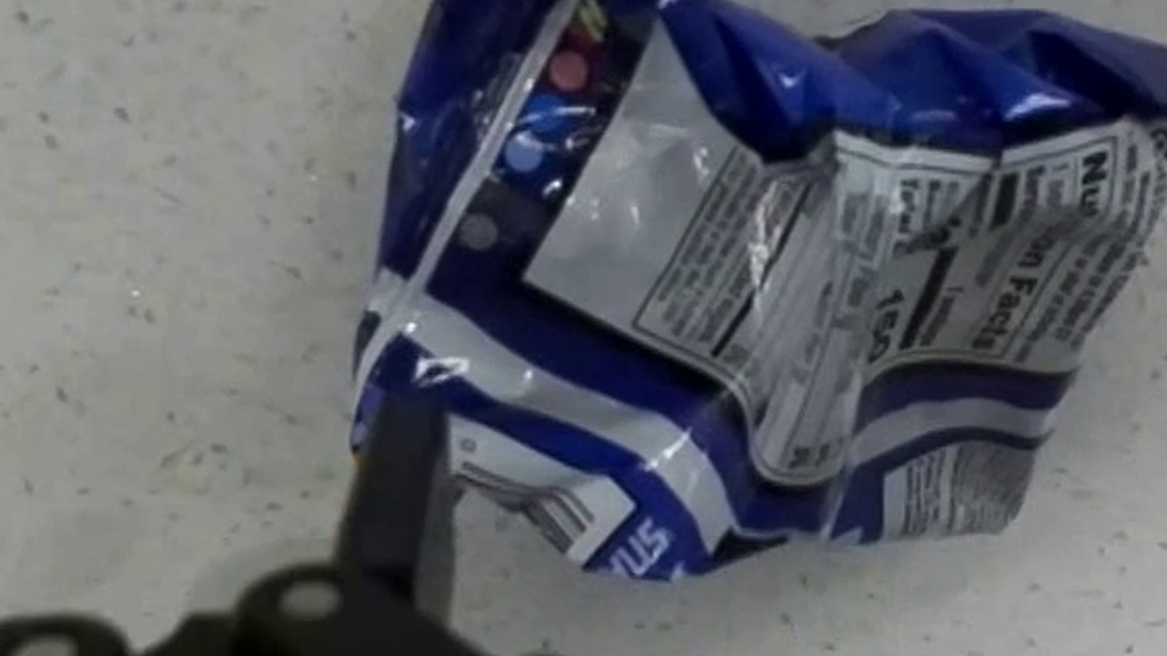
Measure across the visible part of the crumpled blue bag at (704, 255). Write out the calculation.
True span ≈ 10.3 cm
Endpoints: (392, 163), (1078, 367)
Span in pixels = √((1078 - 392)² + (367 - 163)²) = 716 px
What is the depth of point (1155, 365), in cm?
27.9
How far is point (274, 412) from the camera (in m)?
0.275
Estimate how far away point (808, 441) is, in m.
0.210
